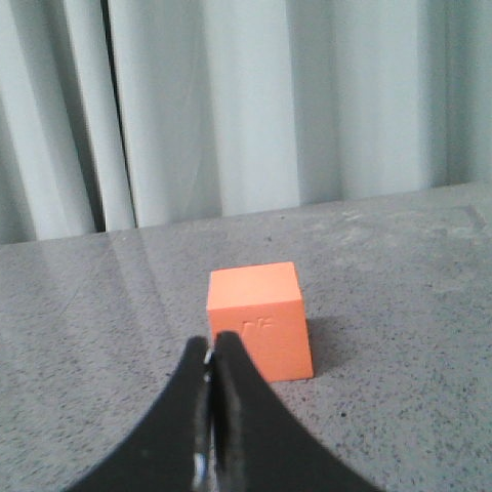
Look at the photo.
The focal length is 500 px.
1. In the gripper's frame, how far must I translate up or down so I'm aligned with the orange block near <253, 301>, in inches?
3.2 inches down
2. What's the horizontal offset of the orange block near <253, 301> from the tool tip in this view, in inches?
0.9 inches to the right
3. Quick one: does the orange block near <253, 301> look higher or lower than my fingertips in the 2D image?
higher
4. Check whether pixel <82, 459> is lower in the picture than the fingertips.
yes
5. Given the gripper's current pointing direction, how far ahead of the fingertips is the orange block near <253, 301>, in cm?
18.6 centimetres
